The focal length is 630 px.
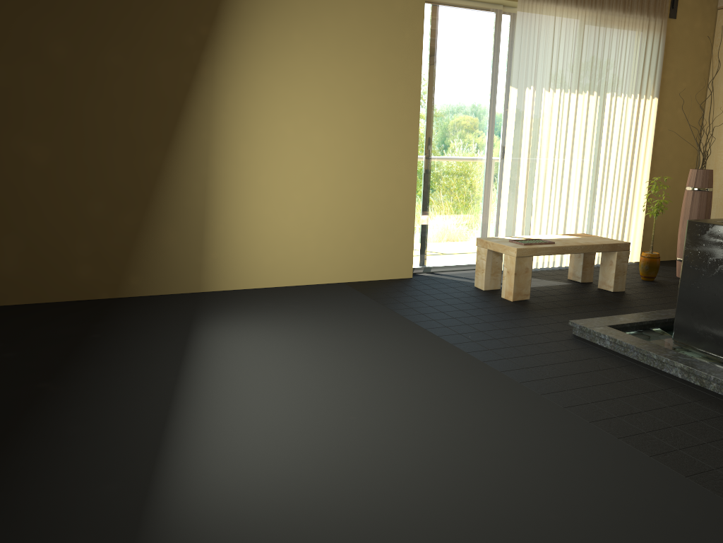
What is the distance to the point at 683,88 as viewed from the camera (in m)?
6.19

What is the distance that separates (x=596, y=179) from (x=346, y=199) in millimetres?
2528

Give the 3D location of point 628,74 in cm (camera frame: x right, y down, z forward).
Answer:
(249, -174, 583)

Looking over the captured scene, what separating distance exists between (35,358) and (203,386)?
970mm

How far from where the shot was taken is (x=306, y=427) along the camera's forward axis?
2507mm

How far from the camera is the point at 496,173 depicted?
572 centimetres

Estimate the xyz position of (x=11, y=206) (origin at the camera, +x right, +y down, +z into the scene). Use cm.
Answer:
(-225, -35, 403)

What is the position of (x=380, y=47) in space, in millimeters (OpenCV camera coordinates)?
(150, -1659, 4838)

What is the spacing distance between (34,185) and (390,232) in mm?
2616

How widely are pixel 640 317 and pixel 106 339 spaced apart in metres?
3.24

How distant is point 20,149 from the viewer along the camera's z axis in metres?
3.99

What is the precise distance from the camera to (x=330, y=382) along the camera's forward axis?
297cm

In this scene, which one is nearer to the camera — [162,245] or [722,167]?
[162,245]

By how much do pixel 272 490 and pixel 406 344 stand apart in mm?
1637

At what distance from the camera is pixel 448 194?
5.53m

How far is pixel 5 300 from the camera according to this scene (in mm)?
4112

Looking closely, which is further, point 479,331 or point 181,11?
point 181,11

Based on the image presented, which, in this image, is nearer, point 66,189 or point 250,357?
point 250,357

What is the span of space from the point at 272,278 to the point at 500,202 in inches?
84.3

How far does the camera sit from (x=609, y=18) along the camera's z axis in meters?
5.62

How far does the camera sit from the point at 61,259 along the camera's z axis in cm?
420

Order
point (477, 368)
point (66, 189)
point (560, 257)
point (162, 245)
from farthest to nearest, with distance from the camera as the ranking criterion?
1. point (560, 257)
2. point (162, 245)
3. point (66, 189)
4. point (477, 368)

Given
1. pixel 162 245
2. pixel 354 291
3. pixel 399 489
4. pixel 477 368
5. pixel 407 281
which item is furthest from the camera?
pixel 407 281
